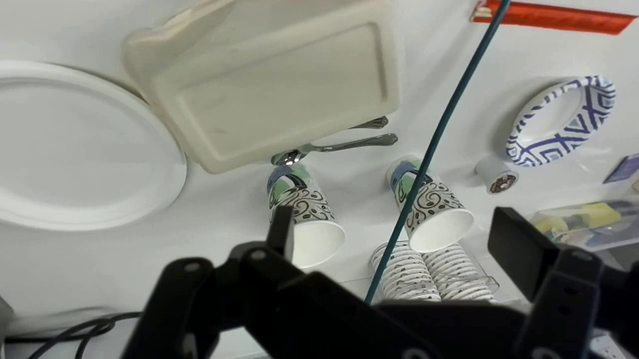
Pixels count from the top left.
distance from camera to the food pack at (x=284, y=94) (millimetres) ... 298
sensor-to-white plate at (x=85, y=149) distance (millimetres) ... 371
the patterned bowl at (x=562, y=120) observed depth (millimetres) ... 531
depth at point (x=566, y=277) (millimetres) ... 97
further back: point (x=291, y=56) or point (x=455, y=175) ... point (x=455, y=175)
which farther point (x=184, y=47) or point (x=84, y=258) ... point (x=84, y=258)
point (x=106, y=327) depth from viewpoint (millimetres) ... 609
